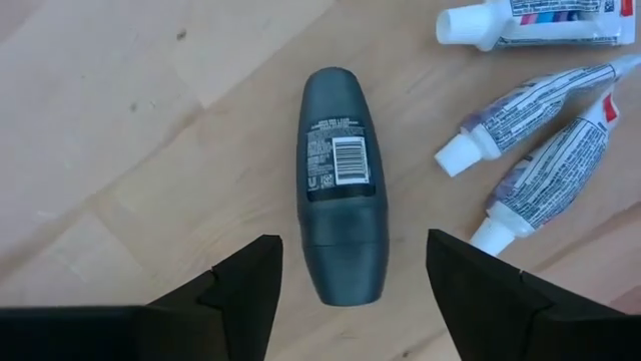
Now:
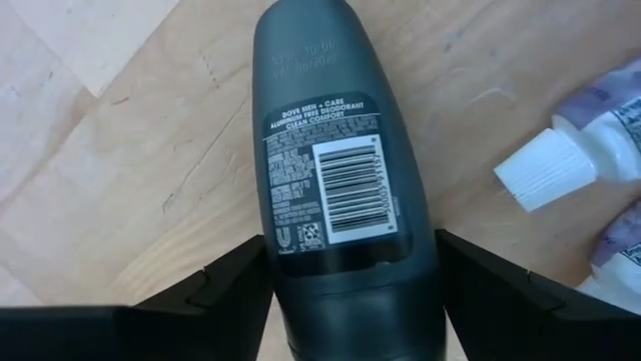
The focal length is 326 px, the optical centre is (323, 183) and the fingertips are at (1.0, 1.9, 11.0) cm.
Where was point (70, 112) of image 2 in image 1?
[185, 118]
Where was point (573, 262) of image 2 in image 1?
[477, 212]
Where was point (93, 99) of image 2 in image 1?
[202, 110]
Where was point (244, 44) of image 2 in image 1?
[297, 87]
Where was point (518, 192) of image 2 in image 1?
[445, 166]
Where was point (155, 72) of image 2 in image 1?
[244, 98]
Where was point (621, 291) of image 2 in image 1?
[502, 224]
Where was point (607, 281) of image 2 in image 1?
[495, 217]
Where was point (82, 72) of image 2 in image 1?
[199, 93]
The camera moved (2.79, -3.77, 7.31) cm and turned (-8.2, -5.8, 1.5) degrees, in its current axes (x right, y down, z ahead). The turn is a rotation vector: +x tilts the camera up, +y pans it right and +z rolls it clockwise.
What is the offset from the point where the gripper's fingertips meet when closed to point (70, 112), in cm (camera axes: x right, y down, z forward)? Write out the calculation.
Same point in image 1: (185, 118)
Lens distortion: small
With the camera's turn undone = (185, 118) rotated by (8.2, 5.8, -1.5) degrees = (216, 74)
Disparity in x = 216 - 70 = 146 px
Pixels from centre = 216 - 323 = -107 px
Depth = (focal length × move right - pixels from centre × move ahead) / disparity = (326 × 2.79 - (-107) × 7.31) / 146 = (909.54 - (-782.17)) / 146 = 1691.71 / 146 = 11.6 cm
Right of the camera = (x - centre x) × depth / focal length = (70 - 323) × 11.6 / 326 = -9.0 cm
Down from the camera = (y - centre y) × depth / focal length = (112 - 183) × 11.6 / 326 = -2.5 cm
Offset = (right, down, depth) - fingertips = (-9.0, -2.5, 11.6) - (1.0, 1.9, 11.0) = (-10.0, -4.4, 0.6) cm
If I closed now, would that point be between the fingertips? no
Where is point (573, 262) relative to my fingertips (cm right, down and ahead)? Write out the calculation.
Same point in image 1: (477, 212)
Lens distortion: small
With the camera's turn undone = (477, 212) rotated by (8.2, 5.8, -1.5) degrees = (519, 161)
Disparity in y = 161 - 262 = -101 px
Pixels from centre = 161 - 183 = -22 px
Depth = (focal length × move down - pixels from centre × move ahead) / disparity = (326 × (-3.77) - (-22) × 7.31) / (-101) = (-1229.02 - (-160.82)) / (-101) = -1068.2 / (-101) = 10.6 cm
Right of the camera ≈ 8.3 cm
Down from the camera ≈ 2.6 cm
Offset = (right, down, depth) - fingertips = (8.3, 2.6, 10.6) - (1.0, 1.9, 11.0) = (7.3, 0.7, -0.4) cm
If I closed now, would that point be between the fingertips? no
